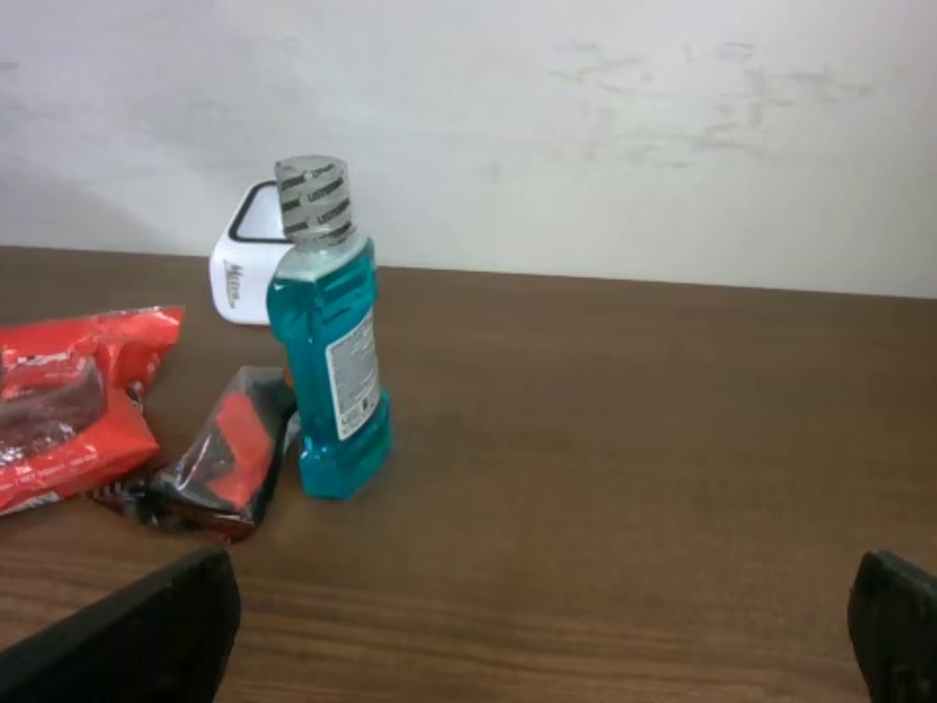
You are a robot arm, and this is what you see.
When the red candy bag near x=67, y=438 is moved to the bottle, is the motion up or down in the image?
Options: down | up
up
Sideways direction to move the gripper toward the red candy bag near x=67, y=438?
Options: left | right
left
Is the end effector offset to the left relative to the bottle?
Options: Yes | No
No
